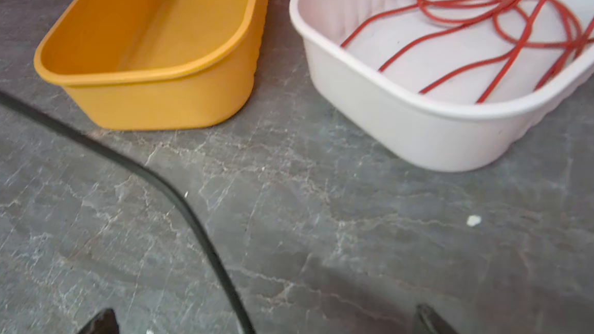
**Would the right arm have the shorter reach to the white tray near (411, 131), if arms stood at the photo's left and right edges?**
yes

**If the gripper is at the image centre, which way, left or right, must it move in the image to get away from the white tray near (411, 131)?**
left

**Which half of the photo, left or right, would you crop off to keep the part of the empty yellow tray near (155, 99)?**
right

